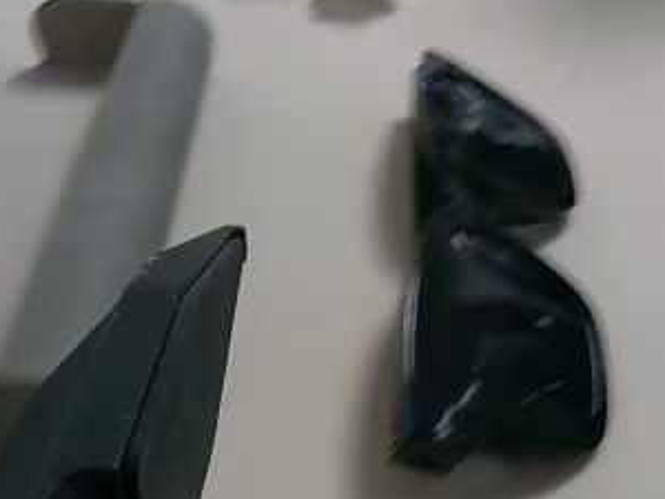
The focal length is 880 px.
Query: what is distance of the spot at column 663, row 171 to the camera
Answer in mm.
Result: 282 millimeters.
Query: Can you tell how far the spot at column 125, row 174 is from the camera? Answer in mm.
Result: 231 millimeters.
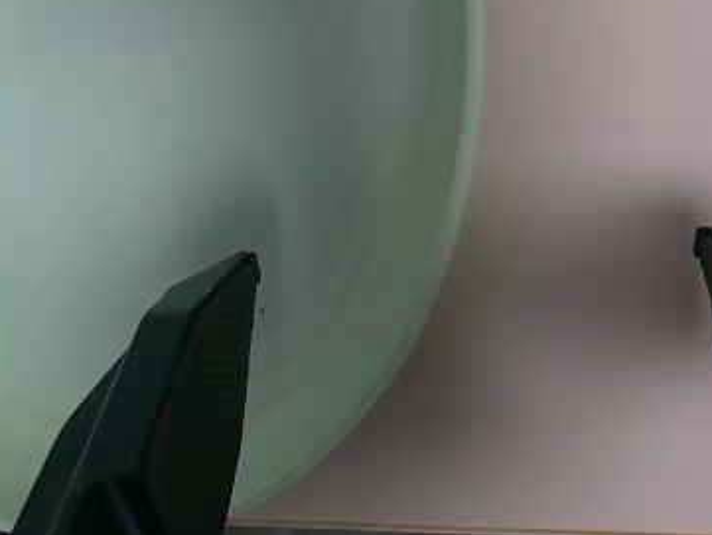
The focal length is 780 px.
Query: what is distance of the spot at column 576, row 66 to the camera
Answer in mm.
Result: 125 millimeters.
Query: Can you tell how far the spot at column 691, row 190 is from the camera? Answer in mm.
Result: 124 millimeters.
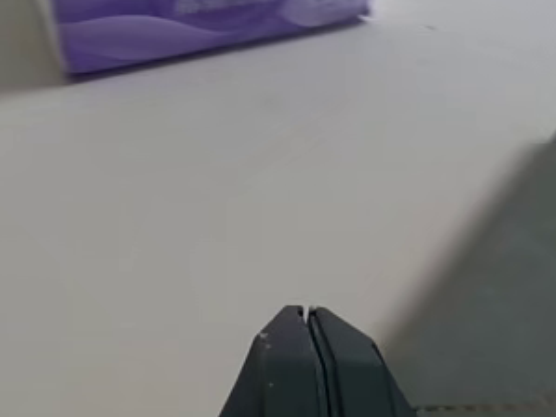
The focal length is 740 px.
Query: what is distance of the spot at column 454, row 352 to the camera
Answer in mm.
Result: 145 millimeters.
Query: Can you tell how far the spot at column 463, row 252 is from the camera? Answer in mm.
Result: 199 millimeters.
